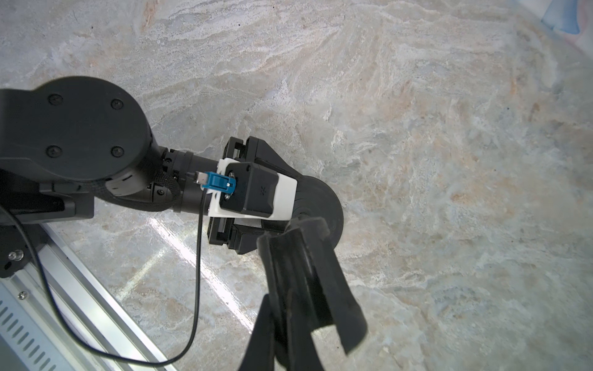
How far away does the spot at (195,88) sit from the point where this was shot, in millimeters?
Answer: The distance between the lens and the spot at (195,88) is 319 millimeters.
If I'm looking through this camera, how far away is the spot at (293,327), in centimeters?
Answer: From the lens, the spot at (293,327) is about 6.9 centimeters away.
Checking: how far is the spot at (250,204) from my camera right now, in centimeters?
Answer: Seen from the camera, the spot at (250,204) lies at a depth of 13.9 centimeters.
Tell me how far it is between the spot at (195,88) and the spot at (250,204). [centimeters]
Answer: From the spot at (195,88) to the spot at (250,204) it is 26.0 centimeters.
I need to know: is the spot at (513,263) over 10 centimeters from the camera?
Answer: Yes
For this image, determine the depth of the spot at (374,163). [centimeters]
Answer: Relative to the camera, the spot at (374,163) sits at a depth of 30.9 centimeters.
